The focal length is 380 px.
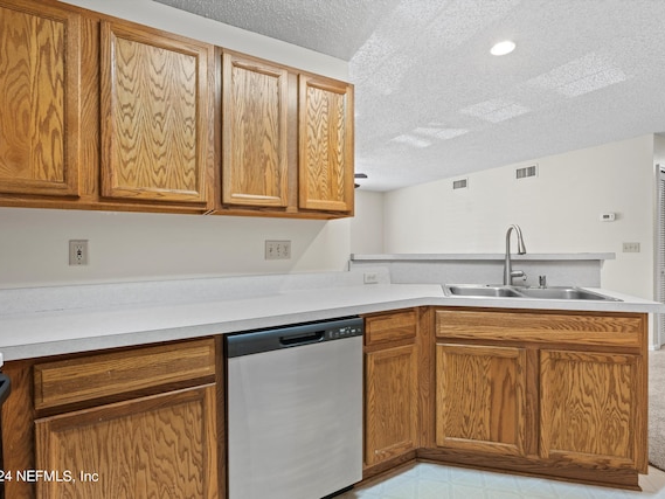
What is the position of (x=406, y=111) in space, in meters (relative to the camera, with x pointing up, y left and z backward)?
(1.28, -0.69, -3.57)

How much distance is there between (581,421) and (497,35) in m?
2.14

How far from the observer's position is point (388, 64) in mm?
2662

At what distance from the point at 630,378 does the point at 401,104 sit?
2.62 metres

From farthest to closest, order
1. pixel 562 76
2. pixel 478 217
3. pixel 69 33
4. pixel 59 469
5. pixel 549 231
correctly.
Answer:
pixel 478 217, pixel 549 231, pixel 562 76, pixel 69 33, pixel 59 469

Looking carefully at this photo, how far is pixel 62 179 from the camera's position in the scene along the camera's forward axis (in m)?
1.51

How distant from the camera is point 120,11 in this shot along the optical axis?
6.02 feet

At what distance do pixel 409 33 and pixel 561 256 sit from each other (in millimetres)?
1625

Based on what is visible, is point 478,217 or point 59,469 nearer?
point 59,469

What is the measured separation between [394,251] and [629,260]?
466 cm

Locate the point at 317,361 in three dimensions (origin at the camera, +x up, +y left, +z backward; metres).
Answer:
(-0.46, 0.06, -1.60)

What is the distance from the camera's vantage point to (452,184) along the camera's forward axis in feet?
21.9

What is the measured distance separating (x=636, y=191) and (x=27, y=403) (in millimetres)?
5337

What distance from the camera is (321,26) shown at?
6.93ft

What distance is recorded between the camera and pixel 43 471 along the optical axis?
3.78 ft

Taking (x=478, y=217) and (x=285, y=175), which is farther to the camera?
(x=478, y=217)

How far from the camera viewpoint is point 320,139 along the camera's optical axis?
6.91 ft

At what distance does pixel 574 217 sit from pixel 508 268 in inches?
124

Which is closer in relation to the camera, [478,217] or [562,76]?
[562,76]

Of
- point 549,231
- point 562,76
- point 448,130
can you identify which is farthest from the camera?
point 549,231

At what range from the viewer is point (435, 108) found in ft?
11.3

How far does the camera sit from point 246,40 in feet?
7.07

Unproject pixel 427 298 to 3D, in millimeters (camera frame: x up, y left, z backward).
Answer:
(-249, -482, -1940)
